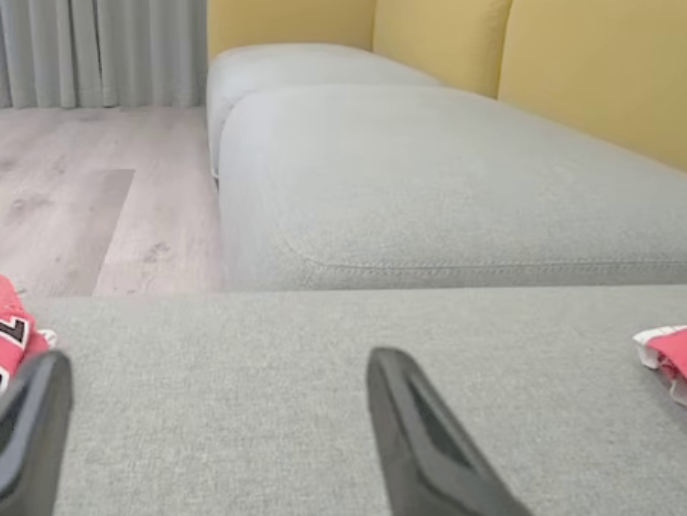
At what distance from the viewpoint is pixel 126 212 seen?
195.8cm

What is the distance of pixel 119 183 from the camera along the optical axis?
7.358ft

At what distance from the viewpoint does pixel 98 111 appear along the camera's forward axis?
11.704 feet

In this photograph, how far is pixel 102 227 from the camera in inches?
71.55

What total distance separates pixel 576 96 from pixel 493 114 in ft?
0.667

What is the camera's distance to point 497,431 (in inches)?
12.81

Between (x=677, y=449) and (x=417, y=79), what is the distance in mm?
1640

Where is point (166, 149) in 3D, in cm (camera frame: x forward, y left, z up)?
(275.8, 66.4, 40.8)

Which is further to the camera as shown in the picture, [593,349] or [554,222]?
[554,222]

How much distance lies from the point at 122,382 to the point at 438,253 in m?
0.395

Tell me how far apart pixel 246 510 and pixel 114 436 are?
7.5 centimetres

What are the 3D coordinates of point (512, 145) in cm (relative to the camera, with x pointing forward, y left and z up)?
(100.7, -21.1, 14.2)

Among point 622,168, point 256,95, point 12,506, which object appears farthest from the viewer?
point 256,95

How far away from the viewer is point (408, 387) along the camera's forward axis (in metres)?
0.099

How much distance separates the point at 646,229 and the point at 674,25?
520mm

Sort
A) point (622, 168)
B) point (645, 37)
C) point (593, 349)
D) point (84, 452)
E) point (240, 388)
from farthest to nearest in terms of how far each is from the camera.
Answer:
point (645, 37), point (622, 168), point (593, 349), point (240, 388), point (84, 452)

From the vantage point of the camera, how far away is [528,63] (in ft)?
5.292

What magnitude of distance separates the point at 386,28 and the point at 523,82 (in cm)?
115.3

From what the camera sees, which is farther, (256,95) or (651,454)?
(256,95)

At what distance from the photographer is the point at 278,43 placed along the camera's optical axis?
2888 millimetres

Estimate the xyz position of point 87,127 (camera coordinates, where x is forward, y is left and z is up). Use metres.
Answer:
(3.144, 1.109, 0.574)

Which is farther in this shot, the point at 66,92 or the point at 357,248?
the point at 66,92

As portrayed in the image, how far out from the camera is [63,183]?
7.275ft
